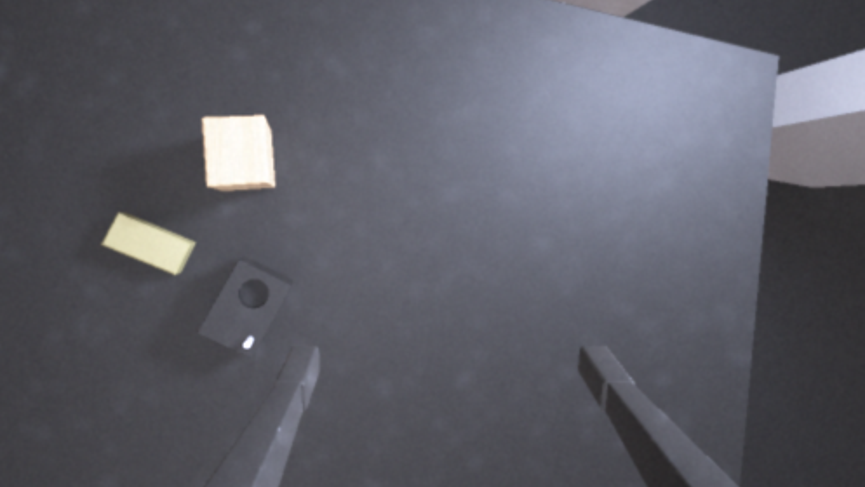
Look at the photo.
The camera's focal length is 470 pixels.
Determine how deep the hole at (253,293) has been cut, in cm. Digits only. 1.0
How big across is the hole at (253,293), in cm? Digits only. 2.4
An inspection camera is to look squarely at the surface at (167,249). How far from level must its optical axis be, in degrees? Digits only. 90
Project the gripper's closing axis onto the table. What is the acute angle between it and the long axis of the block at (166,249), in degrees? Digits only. 25
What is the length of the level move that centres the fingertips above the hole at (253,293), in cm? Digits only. 8.7
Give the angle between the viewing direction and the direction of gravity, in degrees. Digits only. 15
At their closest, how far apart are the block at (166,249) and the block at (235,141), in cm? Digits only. 4.9
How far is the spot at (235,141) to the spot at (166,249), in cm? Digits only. 11.1
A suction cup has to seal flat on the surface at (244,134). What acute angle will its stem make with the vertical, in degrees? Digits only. 0
